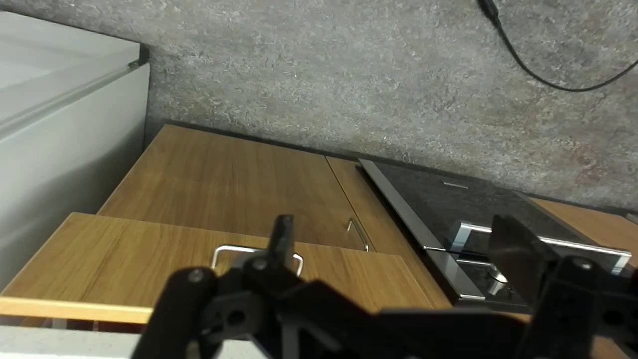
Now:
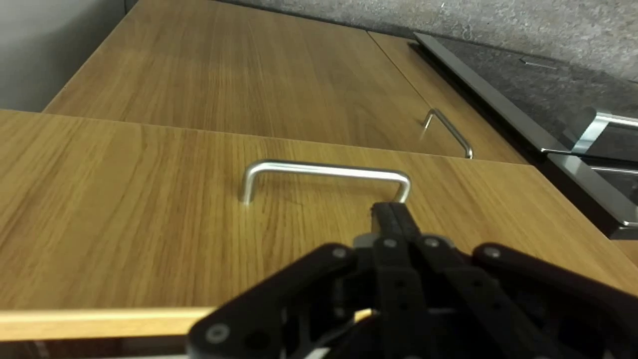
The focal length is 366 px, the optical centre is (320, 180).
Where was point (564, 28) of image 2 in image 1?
[481, 156]
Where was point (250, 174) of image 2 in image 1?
[216, 251]
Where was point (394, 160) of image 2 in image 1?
[306, 249]
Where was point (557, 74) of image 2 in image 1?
[464, 192]
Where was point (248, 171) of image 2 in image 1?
[215, 250]
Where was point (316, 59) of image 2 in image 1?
[280, 179]
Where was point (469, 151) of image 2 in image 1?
[366, 246]
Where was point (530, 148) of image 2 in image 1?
[419, 246]
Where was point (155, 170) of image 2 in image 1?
[167, 248]
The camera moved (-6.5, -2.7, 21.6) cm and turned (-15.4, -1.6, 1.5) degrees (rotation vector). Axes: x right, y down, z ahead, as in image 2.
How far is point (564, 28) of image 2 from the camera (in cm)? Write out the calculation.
Same point in image 1: (481, 156)
Lens distortion: small
Corrected for the turn = (481, 156) rotated by (15.4, 1.6, -1.5) degrees = (501, 47)
Disparity in x = 501 − 564 = -63 px
Pixels from centre = 501 − 320 = 181 px
Depth = (focal length × move right − pixels from centre × move ahead) ÷ disparity = (366 × (-6.5) − 181 × 21.6) ÷ (-63) = (-2379 − 3909.6) ÷ (-63) = -6288.6 ÷ (-63) = 99.8 cm
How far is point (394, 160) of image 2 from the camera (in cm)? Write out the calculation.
Same point in image 1: (306, 249)
Lens distortion: small
Corrected for the turn = (306, 249) rotated by (15.4, 1.6, -1.5) degrees = (317, 150)
Disparity in x = 317 − 394 = -77 px
Pixels from centre = 317 − 320 = -3 px
Depth = (focal length × move right − pixels from centre × move ahead) ÷ disparity = (366 × (-6.5) − (-3) × 21.6) ÷ (-77) = (-2379 − (-64.8)) ÷ (-77) = -2314.2 ÷ (-77) = 30.1 cm
